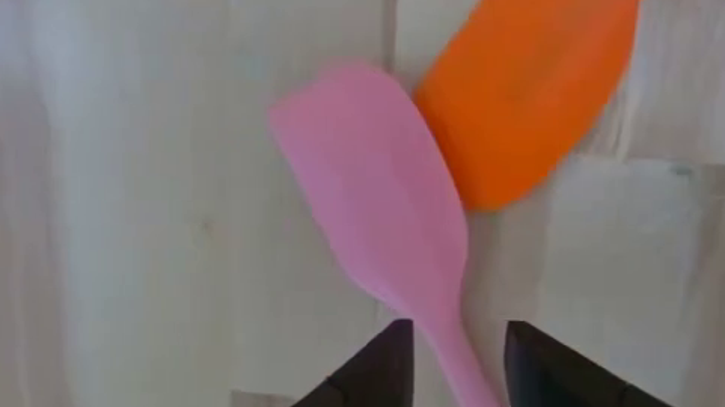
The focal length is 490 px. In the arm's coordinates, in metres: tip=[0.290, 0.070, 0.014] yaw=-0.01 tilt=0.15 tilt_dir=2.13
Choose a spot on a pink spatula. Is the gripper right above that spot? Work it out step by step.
Pink spatula: pixel (351, 134)
Where the gripper would land: (461, 309)
Gap right in the picture ≈ -0.027 m
Gap up in the picture ≈ 0.045 m
Picture right, in the arm's axes = (cos(yaw), sin(yaw)) = (cos(-0.01), sin(-0.01)) = (1.000, -0.010)
Picture up, in the arm's axes = (-sin(yaw), cos(yaw)) = (0.010, 1.000)
Move = gap right × picture right + gap up × picture up = -0.027 × (1.000, -0.010) + 0.045 × (0.010, 1.000) = (-0.027, 0.045) m
New position = tip + move = (0.290, 0.070) + (-0.027, 0.045) = (0.263, 0.115) m
Distance to move = √((-0.027)² + 0.045²) = 0.052 m
Lined up (within 0.02 m)? 0.052 ≥ 0.02, so no
